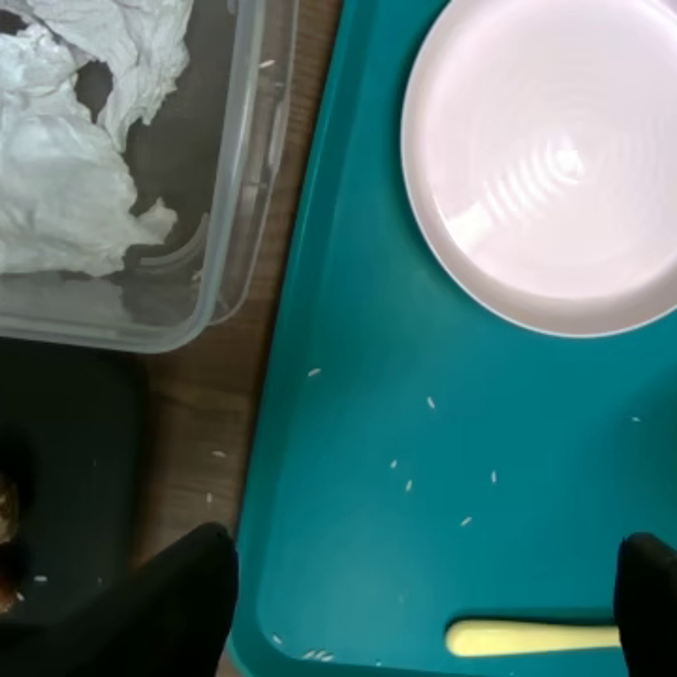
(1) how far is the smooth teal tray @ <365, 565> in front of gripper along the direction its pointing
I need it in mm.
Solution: 174 mm.
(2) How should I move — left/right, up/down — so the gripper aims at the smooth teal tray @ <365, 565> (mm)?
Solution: Left: 34 mm, down: 184 mm.
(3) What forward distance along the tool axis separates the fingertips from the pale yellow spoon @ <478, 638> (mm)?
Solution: 164 mm.
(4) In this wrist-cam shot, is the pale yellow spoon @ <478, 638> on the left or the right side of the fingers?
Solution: Right.
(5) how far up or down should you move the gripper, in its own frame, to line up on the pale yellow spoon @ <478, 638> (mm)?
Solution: Down: 230 mm.
